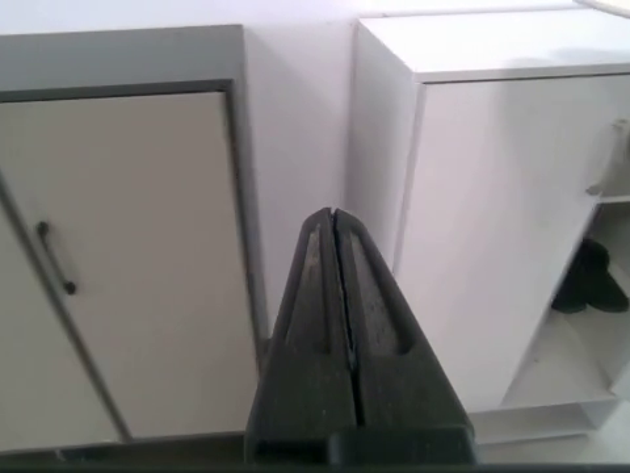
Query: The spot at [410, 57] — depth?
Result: approx. 42.5 centimeters
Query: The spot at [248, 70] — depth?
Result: approx. 61.2 centimeters
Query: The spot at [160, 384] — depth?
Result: approx. 60.0 centimeters
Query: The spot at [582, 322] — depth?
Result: approx. 83.1 centimeters
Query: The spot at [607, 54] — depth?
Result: approx. 42.5 centimeters
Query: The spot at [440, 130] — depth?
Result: approx. 41.7 centimeters
